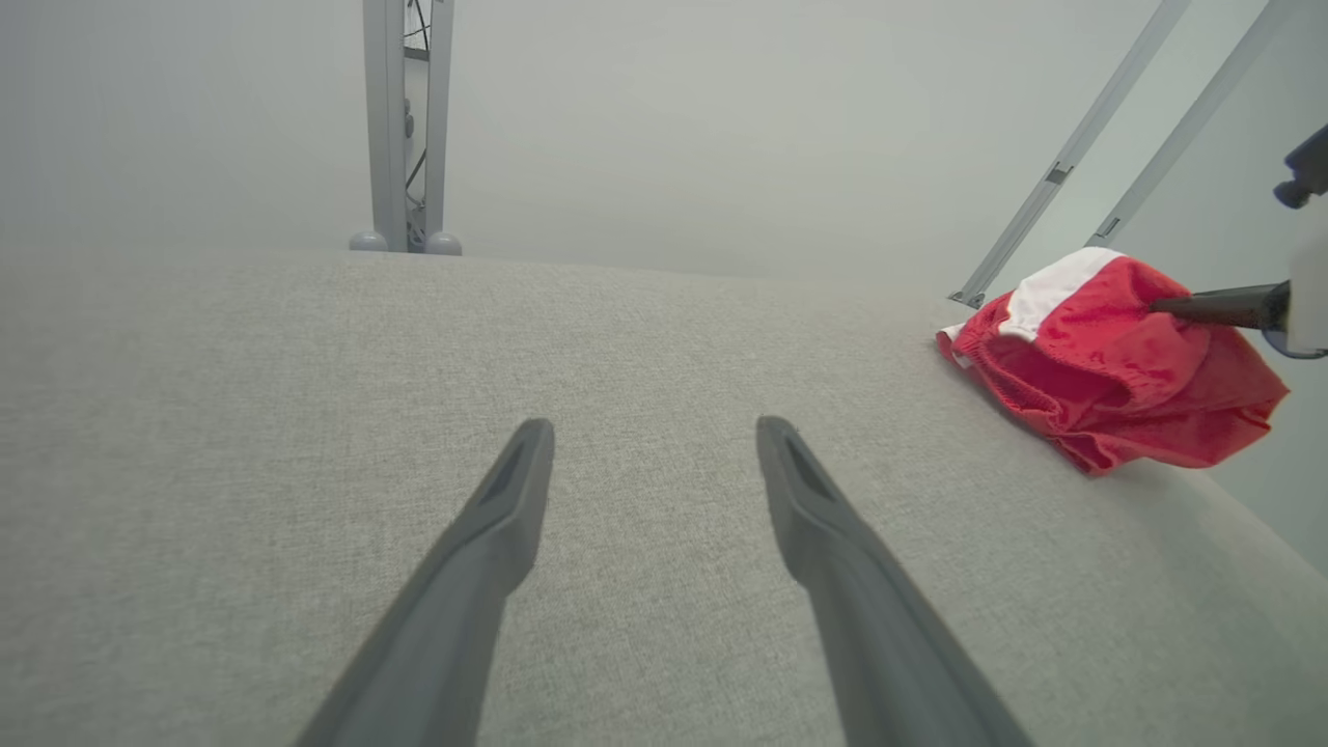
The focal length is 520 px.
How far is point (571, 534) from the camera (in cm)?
17.4
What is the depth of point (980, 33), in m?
0.653
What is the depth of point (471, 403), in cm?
21.0
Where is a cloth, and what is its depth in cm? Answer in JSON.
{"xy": [1132, 382], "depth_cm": 29.1}
